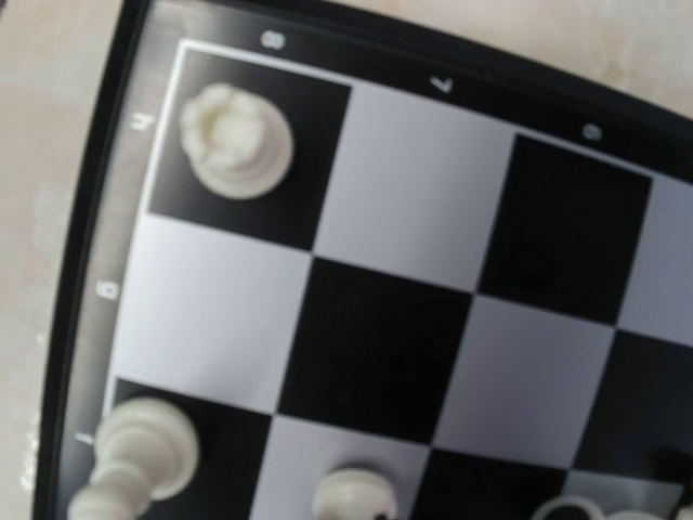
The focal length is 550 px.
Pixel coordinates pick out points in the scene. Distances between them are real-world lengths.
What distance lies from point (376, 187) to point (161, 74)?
0.044 m

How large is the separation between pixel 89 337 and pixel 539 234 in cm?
8.8

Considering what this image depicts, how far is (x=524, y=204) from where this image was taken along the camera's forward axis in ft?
0.333

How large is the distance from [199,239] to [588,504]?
93 mm

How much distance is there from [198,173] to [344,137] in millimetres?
27

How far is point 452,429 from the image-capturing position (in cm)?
10.5

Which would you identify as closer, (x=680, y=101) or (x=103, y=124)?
(x=103, y=124)

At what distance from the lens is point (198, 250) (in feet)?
0.324

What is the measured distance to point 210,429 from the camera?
0.336 ft

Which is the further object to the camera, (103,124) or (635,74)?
(635,74)

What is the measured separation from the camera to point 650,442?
10.8 centimetres

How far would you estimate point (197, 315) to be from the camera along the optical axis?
0.100 m

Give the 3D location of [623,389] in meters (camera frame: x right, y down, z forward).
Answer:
(0.059, 0.027, 0.107)

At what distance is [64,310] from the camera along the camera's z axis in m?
0.099

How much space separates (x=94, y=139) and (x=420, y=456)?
0.087 meters

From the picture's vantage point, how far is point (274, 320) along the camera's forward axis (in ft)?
0.331

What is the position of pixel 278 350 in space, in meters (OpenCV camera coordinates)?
(-0.012, 0.017, 0.102)

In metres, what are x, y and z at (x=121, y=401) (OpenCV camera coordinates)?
(-0.042, 0.027, 0.101)

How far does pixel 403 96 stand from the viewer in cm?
9.8

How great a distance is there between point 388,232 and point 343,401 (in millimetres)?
33
